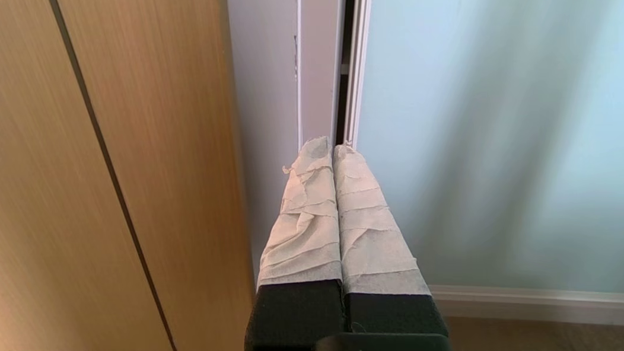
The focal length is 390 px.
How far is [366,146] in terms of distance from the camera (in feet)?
1.964

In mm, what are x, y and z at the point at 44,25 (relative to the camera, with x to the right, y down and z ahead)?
(-235, -132, 328)

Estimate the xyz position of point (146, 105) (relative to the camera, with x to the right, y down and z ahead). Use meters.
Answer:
(-0.167, -0.070, 0.382)

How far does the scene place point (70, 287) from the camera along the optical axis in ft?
1.837

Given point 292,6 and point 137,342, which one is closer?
point 292,6

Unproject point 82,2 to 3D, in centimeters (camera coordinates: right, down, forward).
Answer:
(-19.6, -14.7, 31.9)

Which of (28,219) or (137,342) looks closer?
(28,219)

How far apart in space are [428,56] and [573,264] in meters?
0.554

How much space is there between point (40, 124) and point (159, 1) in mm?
191

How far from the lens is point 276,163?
599 mm

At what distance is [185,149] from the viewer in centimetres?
41.8

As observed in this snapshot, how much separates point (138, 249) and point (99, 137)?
0.592 ft

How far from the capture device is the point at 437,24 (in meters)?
0.489

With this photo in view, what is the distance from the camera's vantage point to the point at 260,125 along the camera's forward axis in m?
0.559

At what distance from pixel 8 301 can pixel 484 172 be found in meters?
0.772

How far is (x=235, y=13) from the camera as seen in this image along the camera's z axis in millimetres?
458

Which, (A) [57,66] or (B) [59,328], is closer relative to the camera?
(A) [57,66]

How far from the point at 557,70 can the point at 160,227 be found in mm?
557

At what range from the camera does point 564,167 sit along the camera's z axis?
0.627 metres

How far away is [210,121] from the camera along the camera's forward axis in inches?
15.68

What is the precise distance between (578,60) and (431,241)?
37.2 cm
